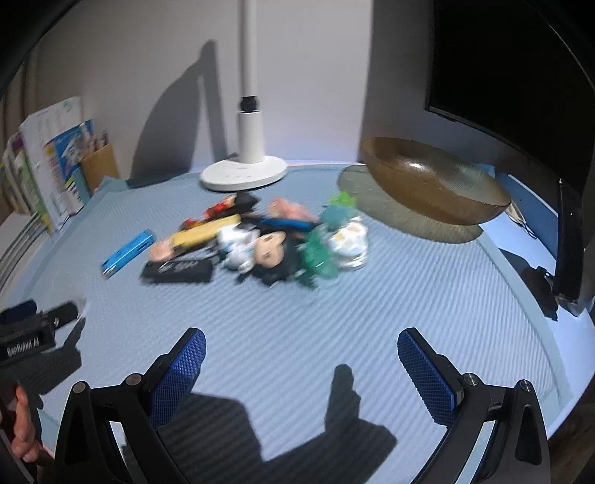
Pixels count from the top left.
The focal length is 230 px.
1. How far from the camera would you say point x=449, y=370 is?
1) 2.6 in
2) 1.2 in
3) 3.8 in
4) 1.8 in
1
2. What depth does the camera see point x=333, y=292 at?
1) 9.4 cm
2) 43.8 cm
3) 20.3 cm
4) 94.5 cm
3
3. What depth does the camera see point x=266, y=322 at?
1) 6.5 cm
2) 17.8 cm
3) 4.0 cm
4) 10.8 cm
2
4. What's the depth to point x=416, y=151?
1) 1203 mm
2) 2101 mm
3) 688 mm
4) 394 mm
4
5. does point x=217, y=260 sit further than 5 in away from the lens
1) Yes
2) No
1
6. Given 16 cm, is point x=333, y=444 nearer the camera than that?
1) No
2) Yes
2
